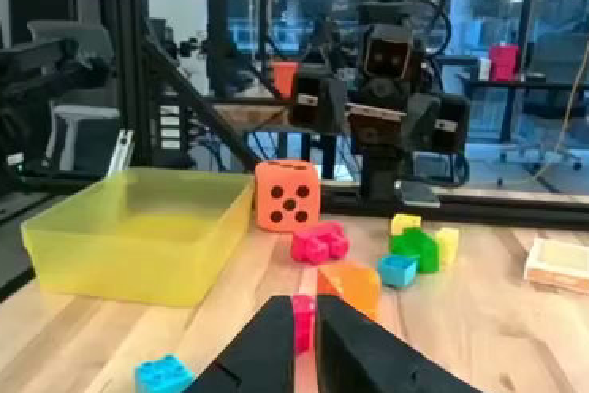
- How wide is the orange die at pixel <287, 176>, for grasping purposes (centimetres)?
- 8.1 cm
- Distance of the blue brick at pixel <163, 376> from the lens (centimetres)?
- 35.9 cm
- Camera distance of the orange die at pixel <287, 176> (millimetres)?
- 655 mm
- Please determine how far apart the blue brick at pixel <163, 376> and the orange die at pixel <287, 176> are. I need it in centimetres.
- 35.7 cm
